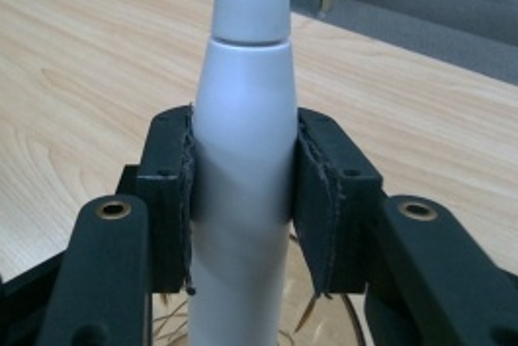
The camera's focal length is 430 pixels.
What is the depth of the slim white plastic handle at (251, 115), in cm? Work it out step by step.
Physical size ≈ 2.2 cm
Edges: (192, 114), (296, 116)
Size in the image = sqrt((296 - 192)^2 + (116 - 114)^2) = 104 px
Depth = focal length * physical size / size in the image = 430 * 2.2 / 104 = 9.1 cm
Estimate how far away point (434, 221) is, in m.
0.07
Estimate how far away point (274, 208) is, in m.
0.09
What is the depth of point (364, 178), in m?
0.07
